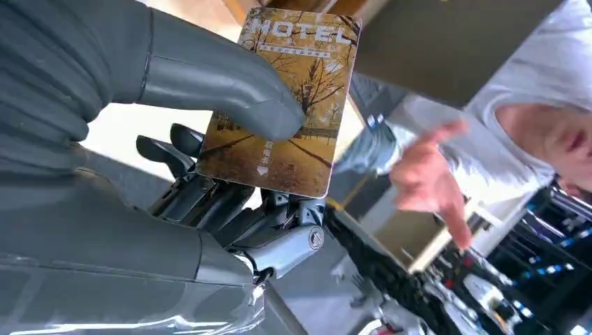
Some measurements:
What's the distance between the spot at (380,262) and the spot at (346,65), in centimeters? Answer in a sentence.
Measured point to point, the spot at (380,262) and the spot at (346,65) are 206.6 centimeters apart.
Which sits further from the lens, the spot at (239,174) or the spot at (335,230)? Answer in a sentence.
In terms of distance to the camera, between the spot at (335,230) and the spot at (239,174) the larger belongs to the spot at (335,230).
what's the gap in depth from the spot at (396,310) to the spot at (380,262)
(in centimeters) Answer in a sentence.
The spot at (380,262) is more remote from the camera than the spot at (396,310) by 35.4 centimeters.
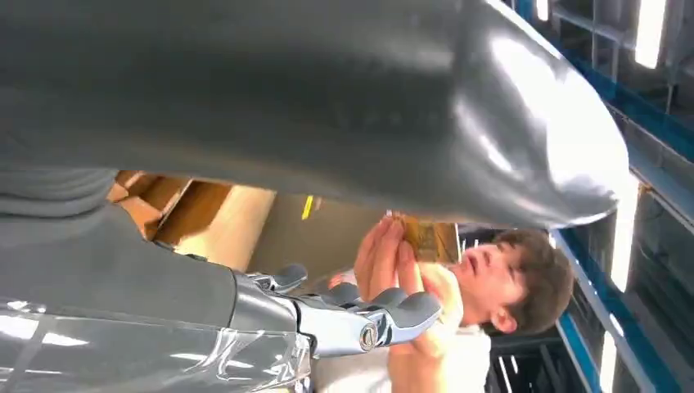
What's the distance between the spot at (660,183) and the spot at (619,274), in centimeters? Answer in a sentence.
Measured point to point, the spot at (660,183) and the spot at (619,274) are 111.6 centimeters apart.
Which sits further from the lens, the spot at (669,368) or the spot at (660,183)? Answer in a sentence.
In terms of distance to the camera, between the spot at (660,183) and the spot at (669,368) the larger belongs to the spot at (669,368).
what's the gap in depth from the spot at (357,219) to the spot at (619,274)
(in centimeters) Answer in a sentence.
The spot at (619,274) is more remote from the camera than the spot at (357,219) by 258.6 centimeters.
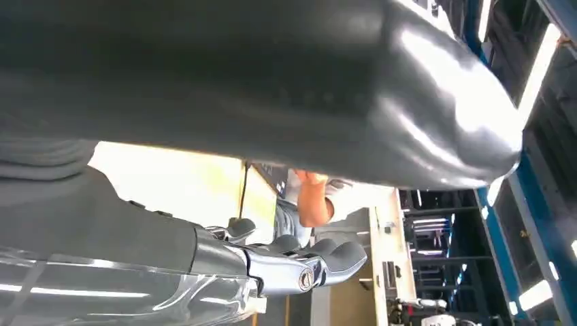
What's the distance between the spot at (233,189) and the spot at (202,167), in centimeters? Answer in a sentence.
Measured point to point, the spot at (233,189) and the spot at (202,167) are 10.0 centimeters apart.
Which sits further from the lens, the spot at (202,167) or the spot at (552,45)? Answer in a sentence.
In terms of distance to the camera, between the spot at (552,45) and the spot at (202,167) the larger belongs to the spot at (552,45).
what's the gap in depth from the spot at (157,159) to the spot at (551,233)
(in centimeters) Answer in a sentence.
The spot at (551,233) is more remote from the camera than the spot at (157,159) by 267.2 centimeters.
